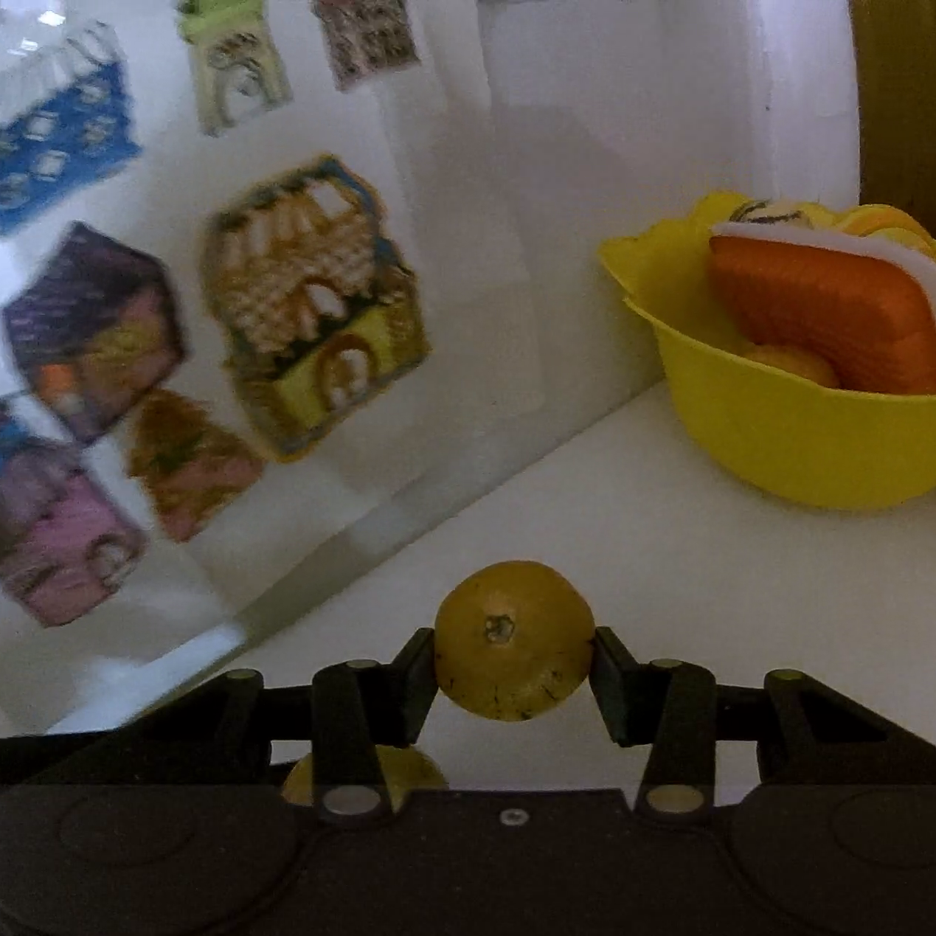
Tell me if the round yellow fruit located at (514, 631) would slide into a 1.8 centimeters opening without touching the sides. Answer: no
